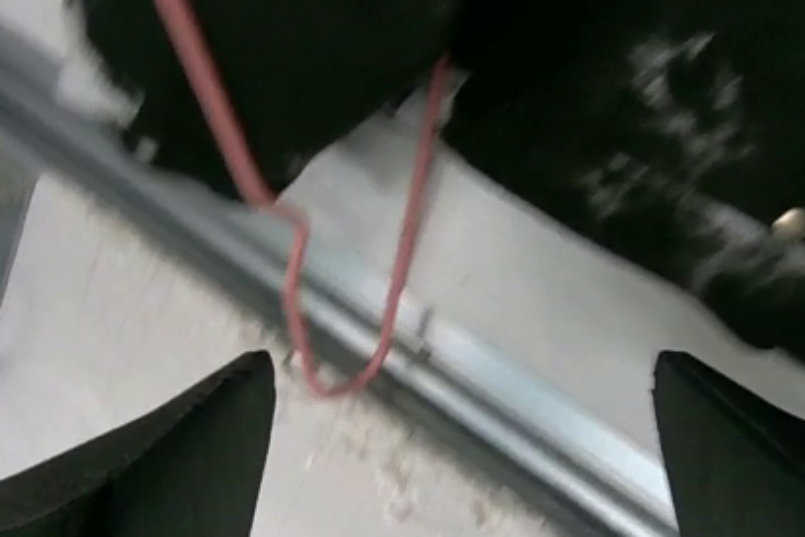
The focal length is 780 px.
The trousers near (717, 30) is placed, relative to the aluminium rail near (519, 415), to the right in this shot.
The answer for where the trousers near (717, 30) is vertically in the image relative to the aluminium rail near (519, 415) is up.
